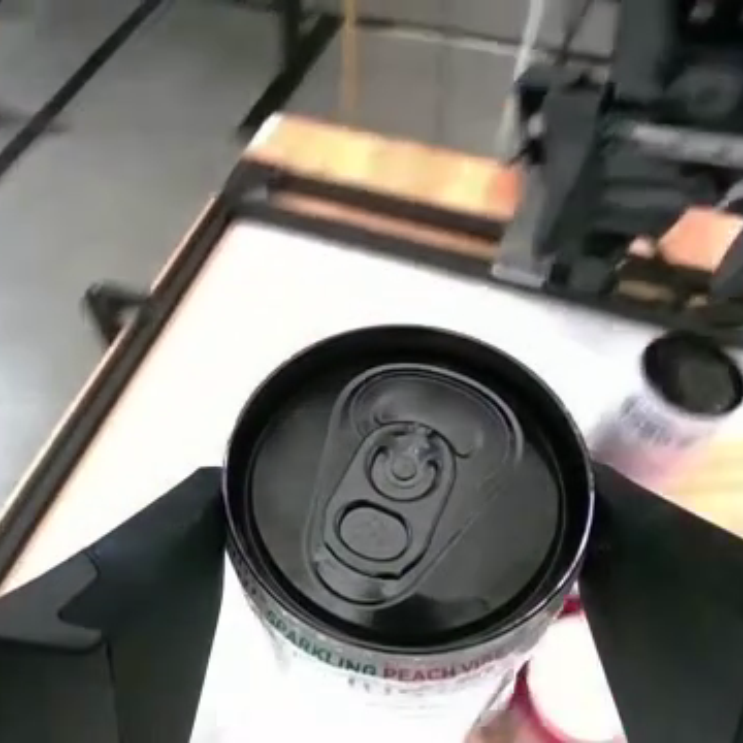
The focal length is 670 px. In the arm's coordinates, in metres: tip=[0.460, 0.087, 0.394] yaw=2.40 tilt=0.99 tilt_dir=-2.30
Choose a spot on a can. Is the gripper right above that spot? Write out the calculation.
Can: pixel (403, 506)
Where the gripper would land: (383, 493)
Gap right in the picture ≈ 0.002 m
Gap up in the picture ≈ -0.006 m
Picture right, in the arm's axes = (cos(yaw), sin(yaw)) = (cos(2.40), sin(2.40)) = (-0.737, 0.675)
Picture up, in the arm's axes = (-sin(yaw), cos(yaw)) = (-0.675, -0.737)
Move = gap right × picture right + gap up × picture up = 0.002 × (-0.737, 0.675) + (-0.006) × (-0.675, -0.737) = (0.003, 0.006) m
Goal = tip + move = (0.460, 0.087) + (0.003, 0.006) = (0.463, 0.093) m
Length of the move = √(0.003² + 0.006²) = 0.007 m
Lined up (within 0.02 m)? 0.007 < 0.02, so yes
